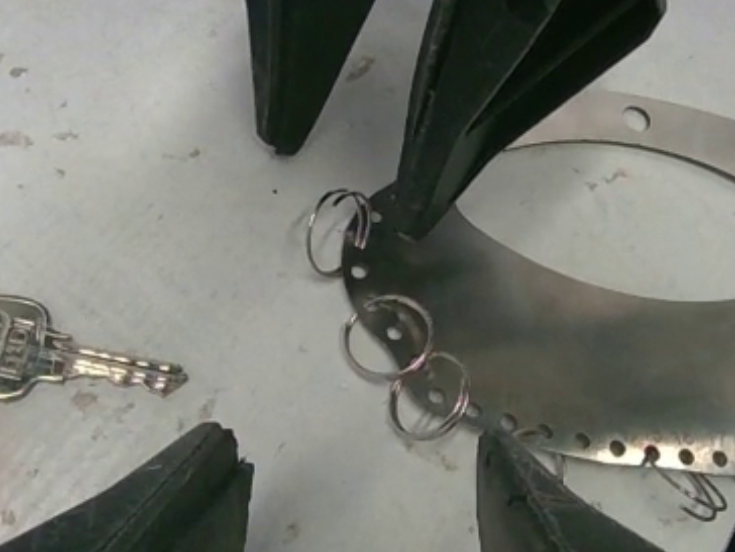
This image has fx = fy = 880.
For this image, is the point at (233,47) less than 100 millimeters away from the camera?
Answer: no
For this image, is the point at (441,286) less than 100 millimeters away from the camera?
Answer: no
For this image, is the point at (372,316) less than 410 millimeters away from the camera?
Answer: yes
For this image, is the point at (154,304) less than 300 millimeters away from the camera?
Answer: yes
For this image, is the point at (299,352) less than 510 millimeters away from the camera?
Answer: yes
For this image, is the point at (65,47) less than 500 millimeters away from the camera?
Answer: yes
